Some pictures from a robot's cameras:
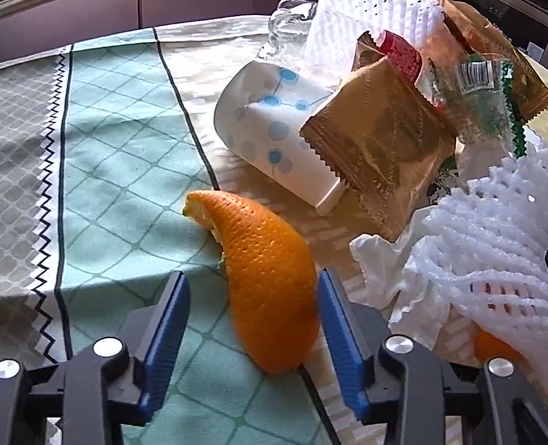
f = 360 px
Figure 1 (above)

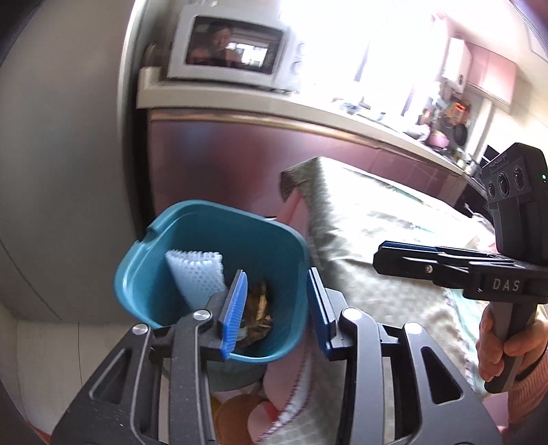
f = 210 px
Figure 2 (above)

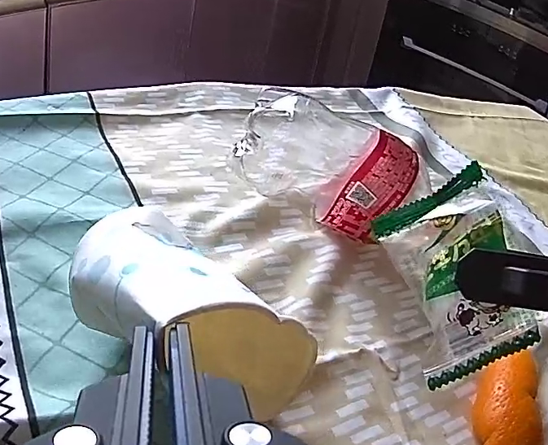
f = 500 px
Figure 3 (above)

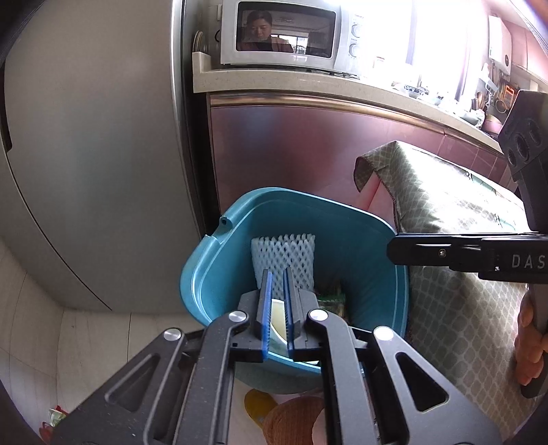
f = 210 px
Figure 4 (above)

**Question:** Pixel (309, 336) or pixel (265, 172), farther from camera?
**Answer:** Pixel (265, 172).

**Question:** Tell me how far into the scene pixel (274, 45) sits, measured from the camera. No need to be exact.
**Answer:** Approximately 44 centimeters.

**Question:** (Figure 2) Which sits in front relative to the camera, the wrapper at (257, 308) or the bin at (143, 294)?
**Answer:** The bin.

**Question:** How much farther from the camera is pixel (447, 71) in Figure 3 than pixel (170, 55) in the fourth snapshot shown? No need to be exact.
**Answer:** 147 centimeters.

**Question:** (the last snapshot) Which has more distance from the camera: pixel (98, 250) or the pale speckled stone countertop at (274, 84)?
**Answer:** Pixel (98, 250).

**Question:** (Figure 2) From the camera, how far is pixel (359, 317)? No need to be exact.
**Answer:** Approximately 7 centimeters.

